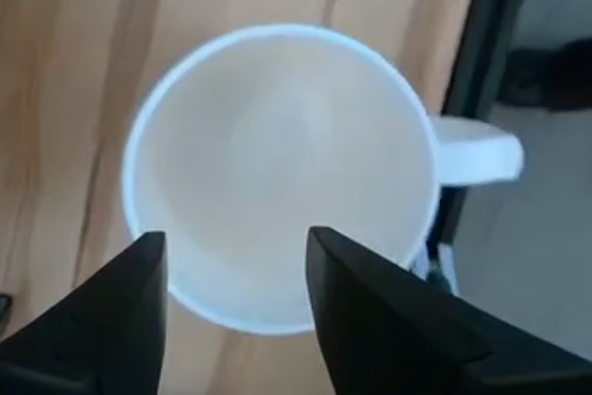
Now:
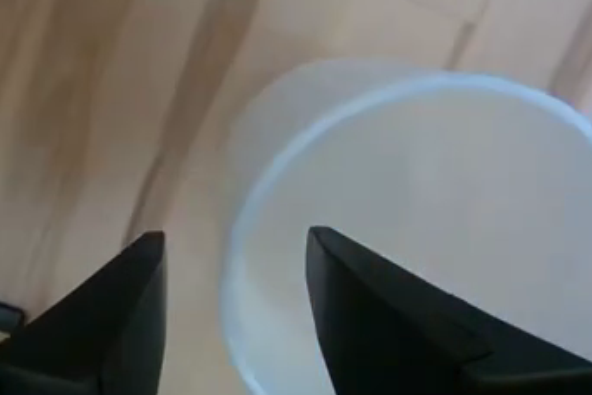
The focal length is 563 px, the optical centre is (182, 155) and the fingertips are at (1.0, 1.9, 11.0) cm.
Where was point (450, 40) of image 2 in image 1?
[319, 11]
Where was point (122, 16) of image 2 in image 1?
[50, 35]
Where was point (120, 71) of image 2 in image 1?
[56, 82]
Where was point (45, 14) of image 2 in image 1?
out of view
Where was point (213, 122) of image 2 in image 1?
[139, 110]
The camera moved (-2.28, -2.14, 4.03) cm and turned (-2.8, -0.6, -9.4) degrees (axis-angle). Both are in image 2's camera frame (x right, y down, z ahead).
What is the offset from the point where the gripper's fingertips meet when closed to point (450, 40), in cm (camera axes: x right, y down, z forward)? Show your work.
Match in image 1: (319, 11)
Lens distortion: small
Without the rotation = (319, 11) rotated by (2.8, 0.6, 9.4) degrees = (351, 6)
Shift in x = 351 - 450 = -99 px
Pixels from centre = 351 - 182 = 169 px
Depth = (focal length × move right - pixels from centre × move ahead) / shift = (563 × (-2.28) - 169 × 4.03) / (-99) = (-1283.64 - 681.07) / (-99) = -1964.71 / (-99) = 19.8 cm
Right of the camera = (x - centre x) × depth / focal length = (450 - 182) × 19.8 / 563 = 9.4 cm
Down from the camera = (y - centre y) × depth / focal length = (40 - 155) × 19.8 / 563 = -4.0 cm
Offset = (right, down, depth) - fingertips = (9.4, -4.0, 19.8) - (1.0, 1.9, 11.0) = (8.4, -5.9, 8.8) cm
Is that point where the fingertips would close? no
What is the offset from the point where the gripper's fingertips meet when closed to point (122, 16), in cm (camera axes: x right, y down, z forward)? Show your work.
Match in image 1: (50, 35)
Lens distortion: small
Without the rotation = (50, 35) rotated by (2.8, 0.6, 9.4) degrees = (78, -13)
Shift in x = 78 - 122 = -44 px
Pixels from centre = 78 - 182 = -104 px
Depth = (focal length × move right - pixels from centre × move ahead) / shift = (563 × (-2.28) - (-104) × 4.03) / (-44) = (-1283.64 - (-419.12)) / (-44) = -864.52 / (-44) = 19.6 cm
Right of the camera = (x - centre x) × depth / focal length = (122 - 182) × 19.6 / 563 = -2.1 cm
Down from the camera = (y - centre y) × depth / focal length = (16 - 155) × 19.6 / 563 = -4.8 cm
Offset = (right, down, depth) - fingertips = (-2.1, -4.8, 19.6) - (1.0, 1.9, 11.0) = (-3.1, -6.7, 8.6) cm
Is that point where the fingertips would close? no
